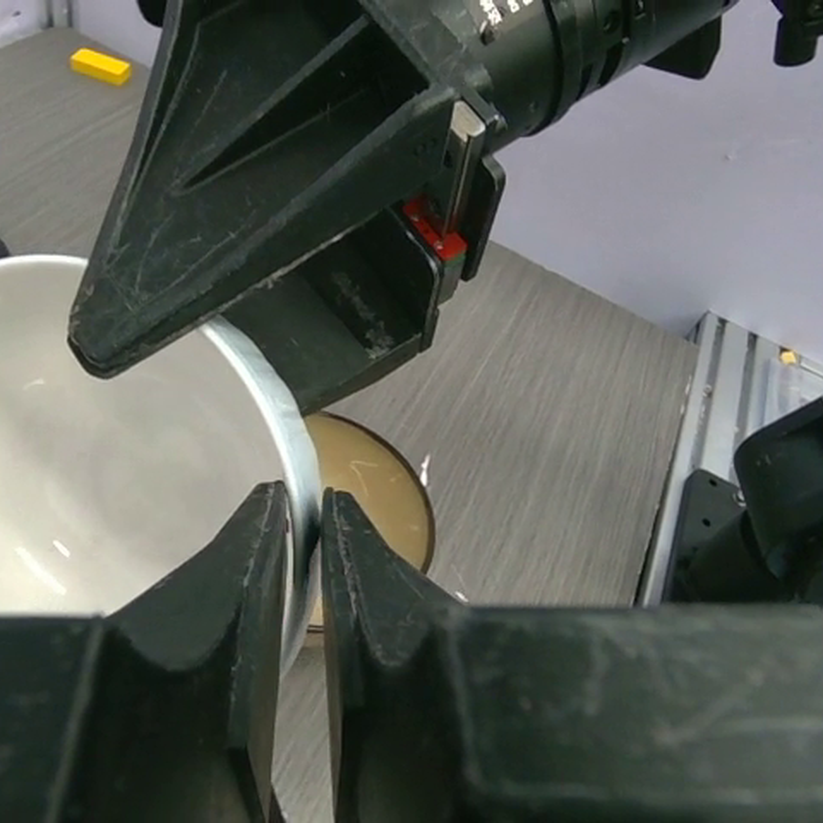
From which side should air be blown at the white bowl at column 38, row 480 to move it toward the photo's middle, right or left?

left

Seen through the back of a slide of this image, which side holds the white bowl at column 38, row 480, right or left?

right

